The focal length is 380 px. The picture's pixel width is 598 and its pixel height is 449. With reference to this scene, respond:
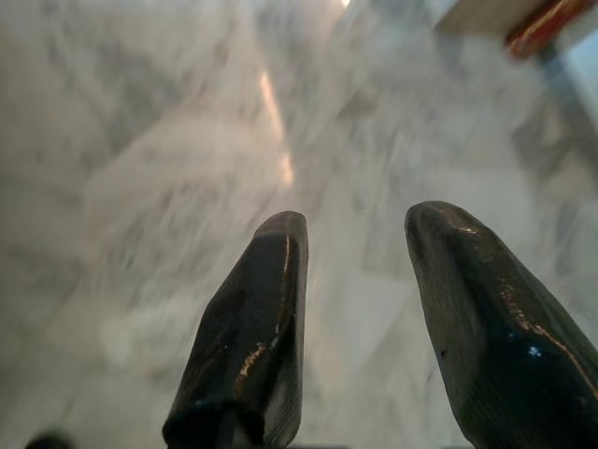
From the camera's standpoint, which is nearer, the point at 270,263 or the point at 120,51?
the point at 270,263

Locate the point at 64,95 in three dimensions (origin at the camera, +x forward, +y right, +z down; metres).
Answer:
(0.817, -0.519, -0.275)

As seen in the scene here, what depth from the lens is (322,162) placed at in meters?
0.896

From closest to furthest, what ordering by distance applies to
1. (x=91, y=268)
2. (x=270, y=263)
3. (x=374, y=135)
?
(x=270, y=263)
(x=91, y=268)
(x=374, y=135)

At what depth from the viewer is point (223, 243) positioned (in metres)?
0.759

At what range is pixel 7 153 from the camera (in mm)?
815

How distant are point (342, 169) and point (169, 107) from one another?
41.6 centimetres

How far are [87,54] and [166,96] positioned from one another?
19.6 centimetres

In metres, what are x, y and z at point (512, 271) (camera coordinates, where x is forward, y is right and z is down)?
(0.064, 0.036, 0.008)

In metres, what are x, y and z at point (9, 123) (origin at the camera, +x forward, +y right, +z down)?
(0.822, -0.641, -0.215)

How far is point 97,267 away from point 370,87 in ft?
2.572

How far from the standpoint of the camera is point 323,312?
80.0 centimetres

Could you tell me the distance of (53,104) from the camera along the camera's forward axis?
0.820 meters

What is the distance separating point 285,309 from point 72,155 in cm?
90.1

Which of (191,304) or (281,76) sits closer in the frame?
(191,304)

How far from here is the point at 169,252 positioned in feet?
2.341

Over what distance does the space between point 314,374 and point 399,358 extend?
207mm

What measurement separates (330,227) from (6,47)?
81.5 centimetres

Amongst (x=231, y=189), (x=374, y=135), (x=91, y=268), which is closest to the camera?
(x=91, y=268)

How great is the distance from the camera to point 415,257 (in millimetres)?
92

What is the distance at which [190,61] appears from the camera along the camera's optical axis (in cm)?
85.1

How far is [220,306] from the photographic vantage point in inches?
2.45

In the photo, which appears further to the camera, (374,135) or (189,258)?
(374,135)
